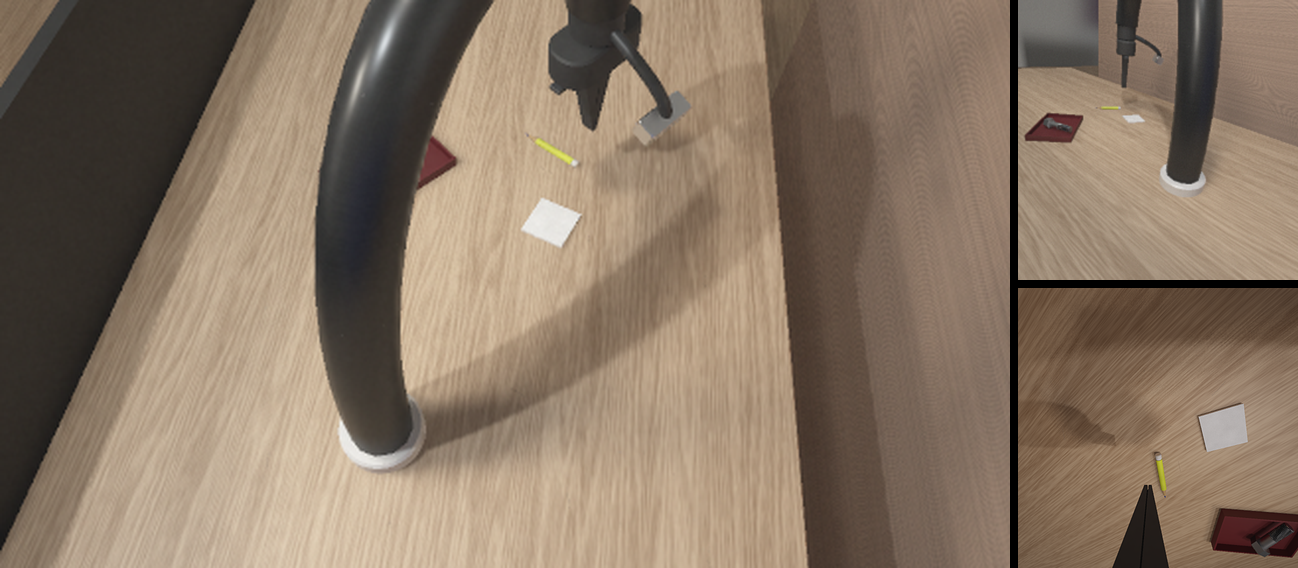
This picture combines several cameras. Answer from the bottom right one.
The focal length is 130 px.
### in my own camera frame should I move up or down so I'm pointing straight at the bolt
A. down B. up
A

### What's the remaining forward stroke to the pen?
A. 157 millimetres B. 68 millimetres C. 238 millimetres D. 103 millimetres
B

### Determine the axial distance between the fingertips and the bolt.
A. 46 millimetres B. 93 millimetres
A

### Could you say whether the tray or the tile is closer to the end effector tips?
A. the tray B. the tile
B

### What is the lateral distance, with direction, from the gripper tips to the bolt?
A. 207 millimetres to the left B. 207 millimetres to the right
B

